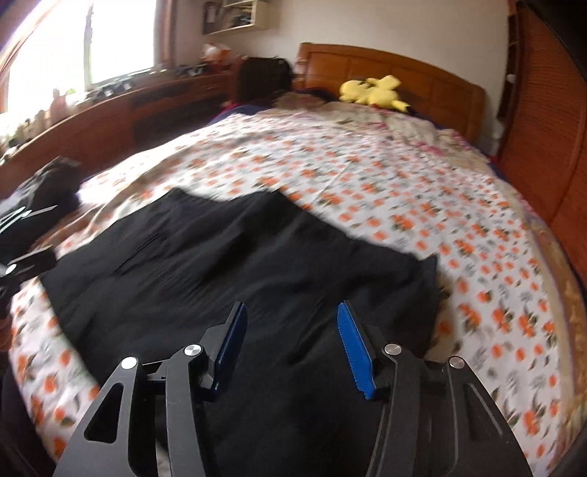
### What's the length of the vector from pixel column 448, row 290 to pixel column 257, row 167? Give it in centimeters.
About 46.5 cm apart.

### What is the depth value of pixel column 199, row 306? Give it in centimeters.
Pixel column 199, row 306 sits about 21.2 cm away.

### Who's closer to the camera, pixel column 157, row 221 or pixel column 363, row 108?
The nearer one is pixel column 157, row 221.

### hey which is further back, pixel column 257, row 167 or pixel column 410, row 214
Looks like pixel column 257, row 167.

